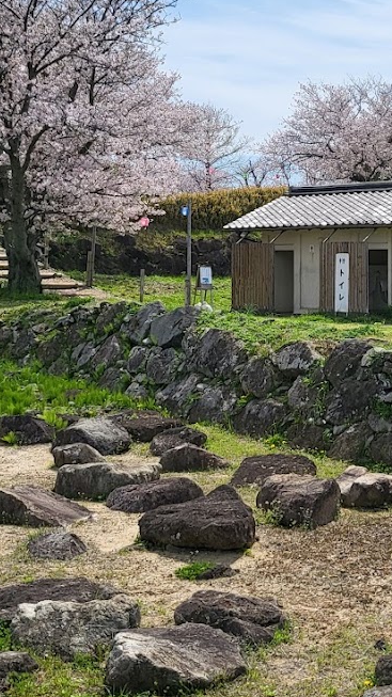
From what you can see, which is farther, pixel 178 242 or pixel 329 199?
pixel 178 242

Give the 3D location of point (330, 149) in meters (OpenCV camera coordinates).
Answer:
(6.84, -10.12, 50.42)

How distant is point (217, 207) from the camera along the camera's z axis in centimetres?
3703

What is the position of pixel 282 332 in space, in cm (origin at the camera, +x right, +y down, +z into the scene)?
(136, -26, 1589)

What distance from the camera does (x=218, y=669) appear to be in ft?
21.1

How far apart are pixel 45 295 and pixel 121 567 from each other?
16076mm

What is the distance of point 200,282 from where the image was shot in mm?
22206

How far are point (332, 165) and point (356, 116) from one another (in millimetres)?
3112

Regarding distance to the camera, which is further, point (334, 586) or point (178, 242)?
point (178, 242)

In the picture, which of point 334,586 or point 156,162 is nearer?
point 334,586

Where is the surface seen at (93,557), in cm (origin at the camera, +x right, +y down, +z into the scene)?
(-88, 181, 919)

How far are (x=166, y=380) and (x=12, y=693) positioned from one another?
10.8 meters

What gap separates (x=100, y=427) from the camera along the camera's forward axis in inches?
546

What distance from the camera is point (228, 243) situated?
35707mm

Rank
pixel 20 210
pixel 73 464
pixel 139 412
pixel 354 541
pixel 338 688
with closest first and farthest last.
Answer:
1. pixel 338 688
2. pixel 354 541
3. pixel 73 464
4. pixel 139 412
5. pixel 20 210

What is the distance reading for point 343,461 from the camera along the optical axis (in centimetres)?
1317

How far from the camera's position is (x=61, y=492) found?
11.6 meters

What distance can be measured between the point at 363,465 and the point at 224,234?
2411cm

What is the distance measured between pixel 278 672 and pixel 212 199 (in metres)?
31.9

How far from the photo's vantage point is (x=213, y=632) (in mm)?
6908

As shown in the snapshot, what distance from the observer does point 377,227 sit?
2388 centimetres

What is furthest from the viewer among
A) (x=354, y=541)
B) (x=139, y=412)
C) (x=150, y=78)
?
(x=150, y=78)

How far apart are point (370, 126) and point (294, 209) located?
2471cm
